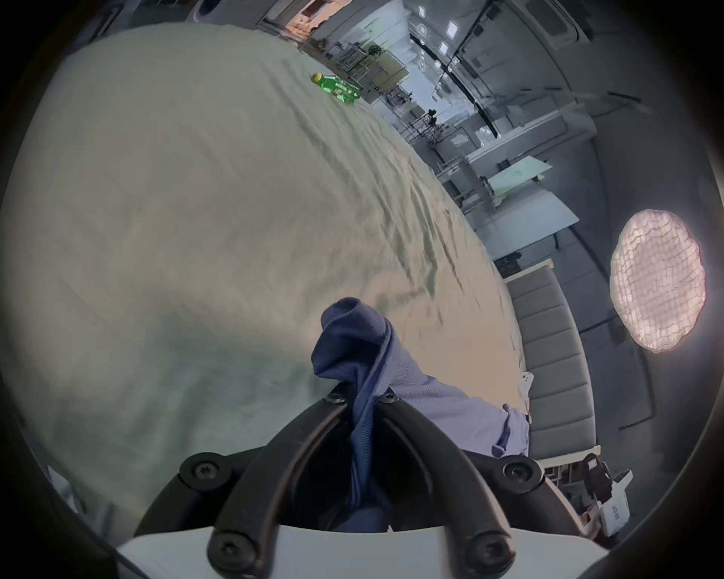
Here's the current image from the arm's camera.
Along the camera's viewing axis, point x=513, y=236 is 2.64 meters out.
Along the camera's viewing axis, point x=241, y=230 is 0.15 meters out.
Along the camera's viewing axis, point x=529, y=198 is 2.78 meters out.
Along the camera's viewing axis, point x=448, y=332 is 0.34 meters out.
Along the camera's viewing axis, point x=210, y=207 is 0.13 meters out.
